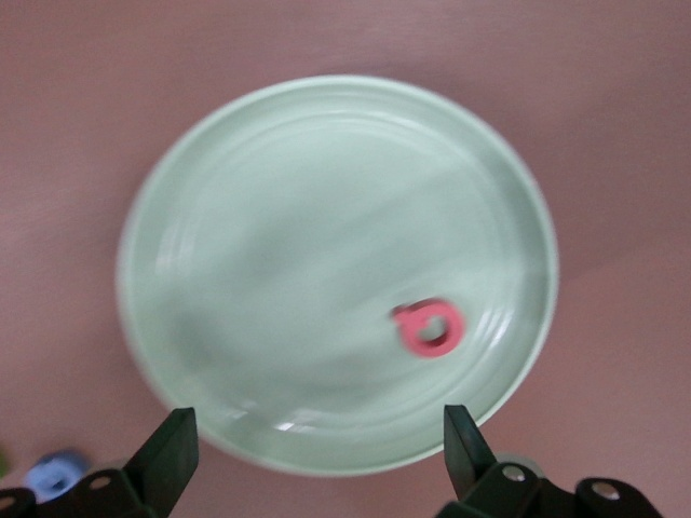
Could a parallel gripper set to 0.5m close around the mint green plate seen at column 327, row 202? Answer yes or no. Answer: Yes.
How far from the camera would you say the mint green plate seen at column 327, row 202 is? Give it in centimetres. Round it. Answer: 20cm.
